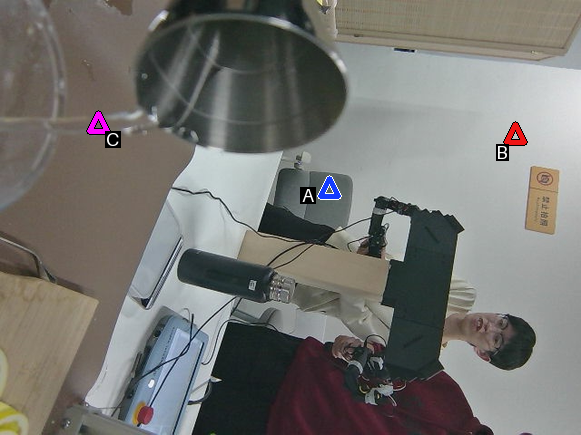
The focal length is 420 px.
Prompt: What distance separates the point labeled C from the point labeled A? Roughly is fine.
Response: approximately 194 cm

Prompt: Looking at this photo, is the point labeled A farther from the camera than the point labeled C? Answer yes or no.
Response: yes

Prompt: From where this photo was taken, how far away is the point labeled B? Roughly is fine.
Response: approximately 249 cm

